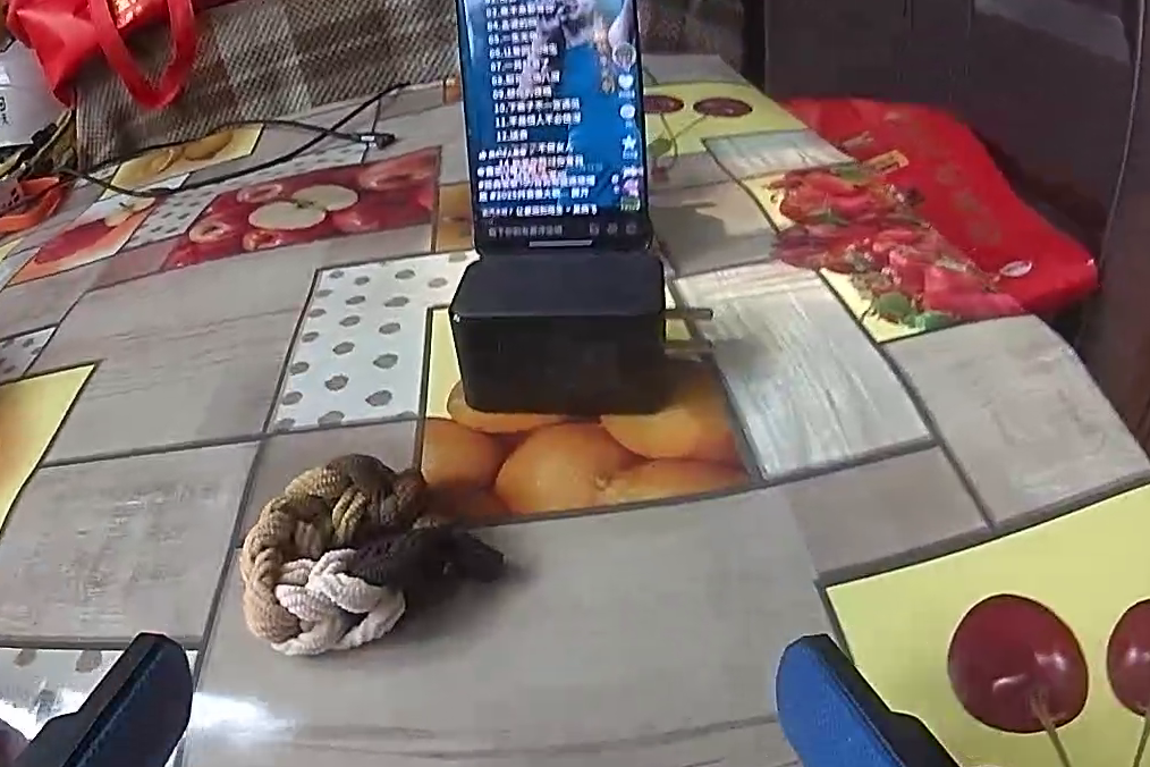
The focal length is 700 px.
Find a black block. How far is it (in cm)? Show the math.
Pixel: (561, 337)
Opposite edges: (454, 339), (665, 327)
Size in the image = sqrt((665 - 454)**2 + (339 - 327)**2) = 211 px
Real size ~ 6.4 cm
Depth = focal length * real size / size in the image = 700 * 6.4 / 211 = 21.2 cm
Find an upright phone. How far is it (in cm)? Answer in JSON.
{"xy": [556, 65], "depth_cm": 25.1}
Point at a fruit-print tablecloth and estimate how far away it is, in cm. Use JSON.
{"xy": [607, 757], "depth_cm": 13.6}
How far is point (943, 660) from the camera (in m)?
0.132
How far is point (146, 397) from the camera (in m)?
0.269
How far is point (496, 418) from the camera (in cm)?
22.9
